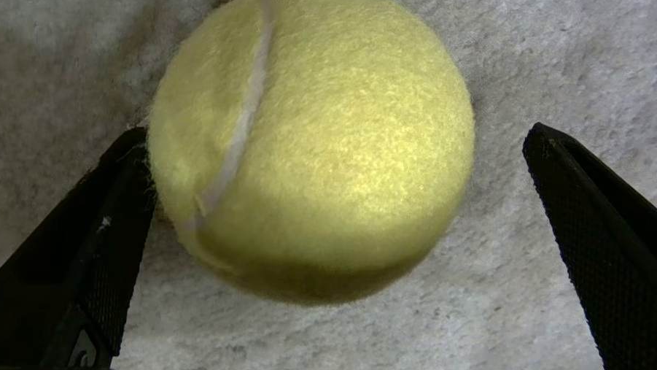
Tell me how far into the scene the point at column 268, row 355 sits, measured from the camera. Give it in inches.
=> 8.3
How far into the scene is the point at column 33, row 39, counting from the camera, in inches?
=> 5.0
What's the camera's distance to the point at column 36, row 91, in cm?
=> 13.4
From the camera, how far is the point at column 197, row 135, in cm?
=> 9.2
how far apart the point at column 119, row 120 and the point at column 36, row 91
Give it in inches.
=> 1.0
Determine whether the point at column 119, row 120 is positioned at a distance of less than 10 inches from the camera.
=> Yes.
